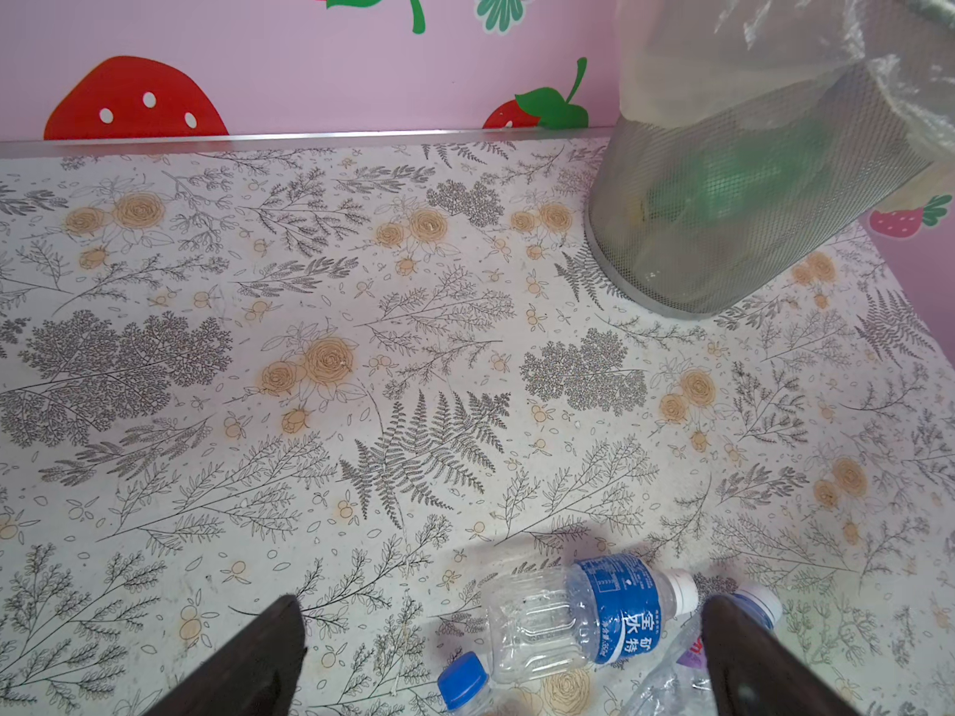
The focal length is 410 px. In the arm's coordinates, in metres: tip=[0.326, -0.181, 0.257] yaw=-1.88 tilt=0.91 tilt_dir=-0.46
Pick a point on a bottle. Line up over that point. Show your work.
Bottle: pixel (574, 615)
Where the gripper would land: (449, 587)
Gap right in the picture ≈ 0.080 m
Gap up in the picture ≈ -0.016 m
Picture right, in the arm's axes = (cos(yaw), sin(yaw)) = (cos(-1.88), sin(-1.88)) = (-0.304, -0.953)
Picture up, in the arm's axes = (-sin(yaw), cos(yaw)) = (0.953, -0.304)
Move = gap right × picture right + gap up × picture up = 0.080 × (-0.304, -0.953) + (-0.016) × (0.953, -0.304) = (-0.040, -0.071) m
Target = tip + move = (0.326, -0.181) + (-0.040, -0.071) = (0.286, -0.252) m
Distance to move = √((-0.040)² + (-0.071)²) = 0.081 m
Lined up before moving (within 0.02 m)? 0.081 ≥ 0.02, so no
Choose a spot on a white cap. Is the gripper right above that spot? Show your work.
White cap: pixel (679, 577)
Where the gripper would land: (449, 587)
Gap right in the picture ≈ 0.169 m
Gap up in the picture ≈ 0.006 m
Picture right, in the arm's axes = (cos(yaw), sin(yaw)) = (cos(-1.88), sin(-1.88)) = (-0.304, -0.953)
Picture up, in the arm's axes = (-sin(yaw), cos(yaw)) = (0.953, -0.304)
Move = gap right × picture right + gap up × picture up = 0.169 × (-0.304, -0.953) + 0.006 × (0.953, -0.304) = (-0.046, -0.163) m
Target = tip + move = (0.326, -0.181) + (-0.046, -0.163) = (0.280, -0.344) m
Distance to move = √((-0.046)² + (-0.163)²) = 0.169 m
Lined up (within 0.02 m)? 0.169 ≥ 0.02, so no
